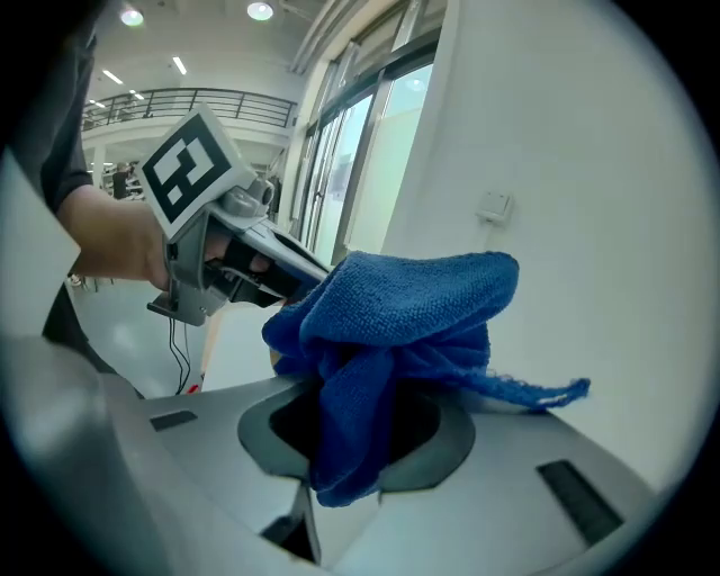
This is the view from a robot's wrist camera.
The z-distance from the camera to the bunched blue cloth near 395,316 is 6.3 cm.
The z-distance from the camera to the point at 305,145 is 300.4 cm.
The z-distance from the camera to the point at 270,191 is 14.0 cm.
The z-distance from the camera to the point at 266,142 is 318.4 cm.
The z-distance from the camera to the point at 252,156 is 372.7 cm.
